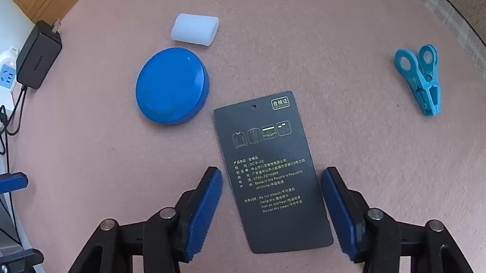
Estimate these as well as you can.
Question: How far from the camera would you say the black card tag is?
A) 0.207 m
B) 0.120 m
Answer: B)

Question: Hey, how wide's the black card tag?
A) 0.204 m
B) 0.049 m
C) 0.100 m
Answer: B)

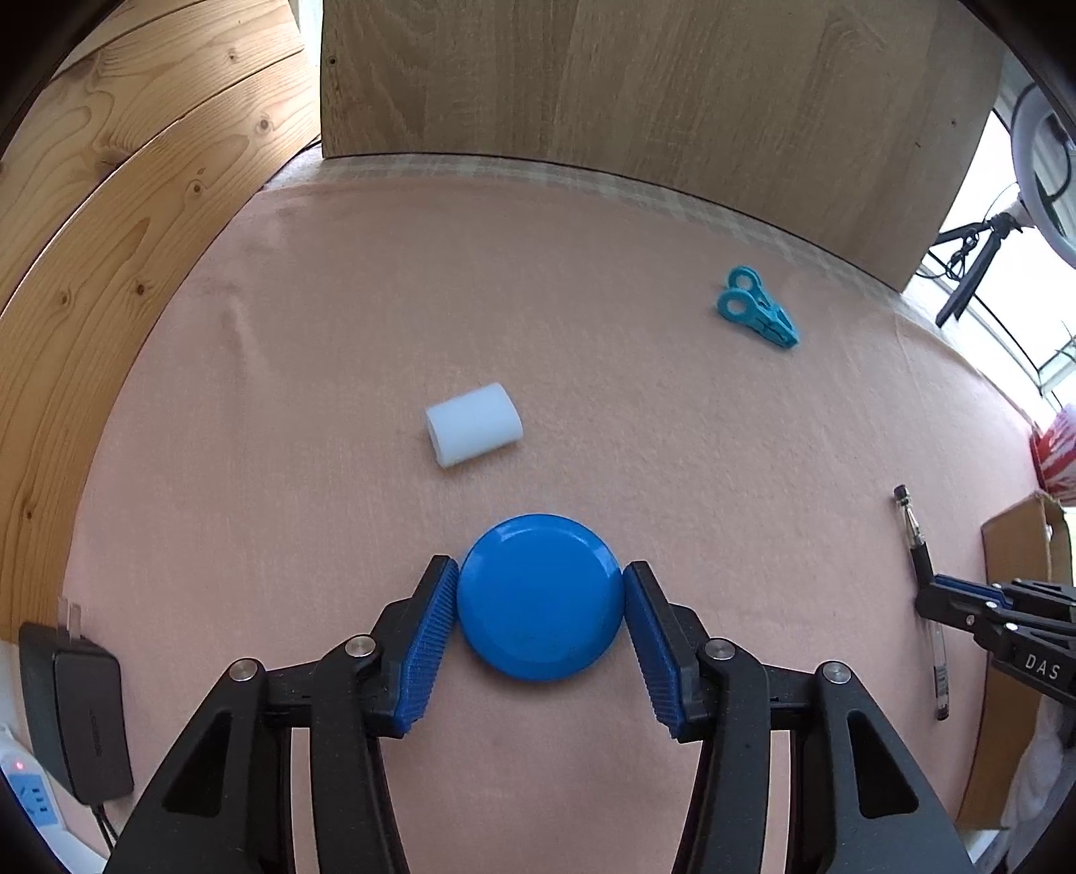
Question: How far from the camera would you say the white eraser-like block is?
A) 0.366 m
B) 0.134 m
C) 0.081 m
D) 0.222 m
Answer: B)

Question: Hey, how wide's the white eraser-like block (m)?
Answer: 0.021 m

